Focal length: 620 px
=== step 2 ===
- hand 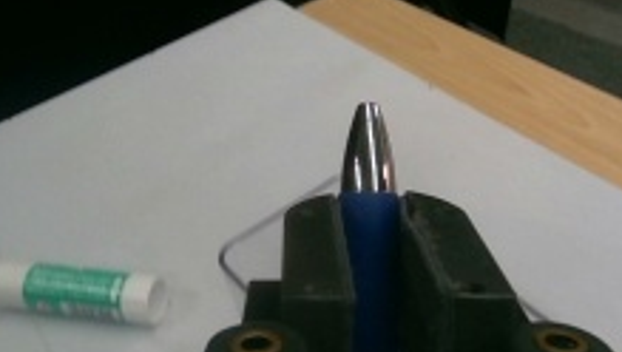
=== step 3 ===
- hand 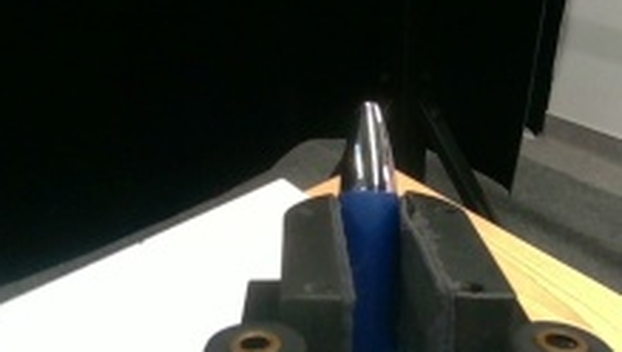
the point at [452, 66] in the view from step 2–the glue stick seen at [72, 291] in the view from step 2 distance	331 mm
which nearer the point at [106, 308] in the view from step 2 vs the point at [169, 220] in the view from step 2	the point at [106, 308] in the view from step 2
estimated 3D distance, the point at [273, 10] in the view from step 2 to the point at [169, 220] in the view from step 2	253 mm
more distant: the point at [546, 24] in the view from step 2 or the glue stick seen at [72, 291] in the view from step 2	the point at [546, 24] in the view from step 2
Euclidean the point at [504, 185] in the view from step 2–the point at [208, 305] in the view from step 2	184 mm
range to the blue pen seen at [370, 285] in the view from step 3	93 mm
